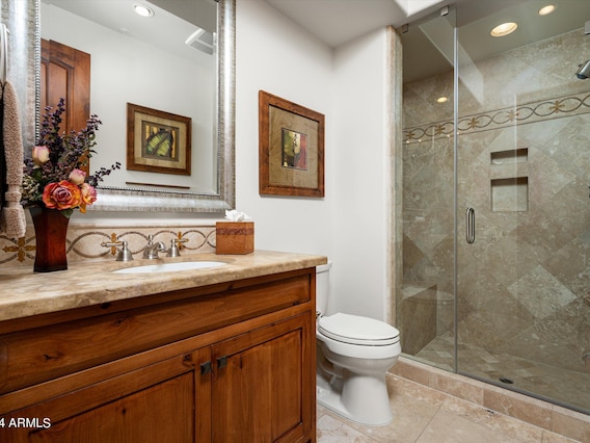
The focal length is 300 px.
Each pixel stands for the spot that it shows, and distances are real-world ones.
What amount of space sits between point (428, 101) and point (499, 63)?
22.8 inches

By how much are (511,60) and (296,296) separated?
2.29 metres

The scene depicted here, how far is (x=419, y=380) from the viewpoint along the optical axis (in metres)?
1.86

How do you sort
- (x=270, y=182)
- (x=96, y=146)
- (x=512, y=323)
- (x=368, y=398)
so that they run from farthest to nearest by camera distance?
(x=512, y=323) → (x=270, y=182) → (x=368, y=398) → (x=96, y=146)

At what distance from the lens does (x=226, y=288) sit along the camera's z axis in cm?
93

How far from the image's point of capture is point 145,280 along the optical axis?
0.76 m

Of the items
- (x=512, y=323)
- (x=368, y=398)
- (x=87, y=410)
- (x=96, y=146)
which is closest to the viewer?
(x=87, y=410)

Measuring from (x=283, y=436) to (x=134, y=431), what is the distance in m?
0.56

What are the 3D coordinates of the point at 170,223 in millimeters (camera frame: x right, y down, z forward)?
(-558, 7, 1396)

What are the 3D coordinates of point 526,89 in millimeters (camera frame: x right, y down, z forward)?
(1603, -910, 2028)

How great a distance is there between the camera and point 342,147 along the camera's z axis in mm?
2230

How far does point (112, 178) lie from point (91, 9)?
2.09ft

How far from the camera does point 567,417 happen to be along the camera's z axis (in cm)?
139

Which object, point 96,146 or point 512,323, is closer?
point 96,146

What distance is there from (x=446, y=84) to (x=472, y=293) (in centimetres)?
153

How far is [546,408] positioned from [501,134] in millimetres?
1718

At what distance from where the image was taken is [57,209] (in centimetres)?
96

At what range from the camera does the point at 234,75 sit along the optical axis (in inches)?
63.2

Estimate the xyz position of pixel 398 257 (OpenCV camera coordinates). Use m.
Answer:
(0.71, 0.25, 2.04)

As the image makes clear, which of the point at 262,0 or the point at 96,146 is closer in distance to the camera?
the point at 96,146

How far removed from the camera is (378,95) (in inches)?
80.2

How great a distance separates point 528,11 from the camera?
1831 millimetres

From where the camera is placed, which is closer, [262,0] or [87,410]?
[87,410]
